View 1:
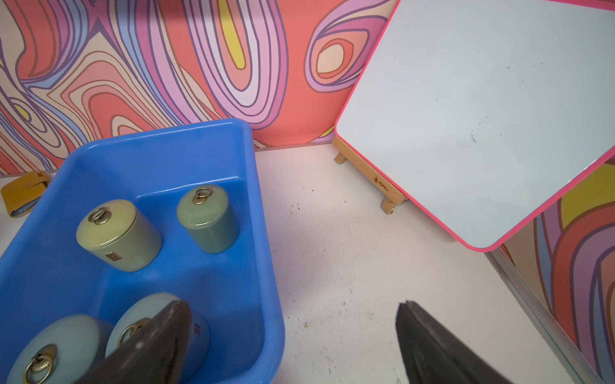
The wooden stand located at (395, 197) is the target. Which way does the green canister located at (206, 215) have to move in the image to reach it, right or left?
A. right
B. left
A.
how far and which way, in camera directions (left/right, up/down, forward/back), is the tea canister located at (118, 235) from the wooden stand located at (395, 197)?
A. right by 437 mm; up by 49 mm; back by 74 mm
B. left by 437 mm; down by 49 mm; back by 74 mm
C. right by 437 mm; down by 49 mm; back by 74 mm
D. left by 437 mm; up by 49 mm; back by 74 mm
B.
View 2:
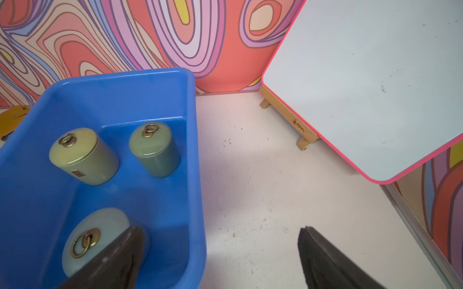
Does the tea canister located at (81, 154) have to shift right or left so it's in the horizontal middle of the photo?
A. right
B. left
A.
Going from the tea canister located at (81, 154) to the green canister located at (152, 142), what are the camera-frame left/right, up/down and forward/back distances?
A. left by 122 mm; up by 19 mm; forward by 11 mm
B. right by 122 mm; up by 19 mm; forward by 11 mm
B.
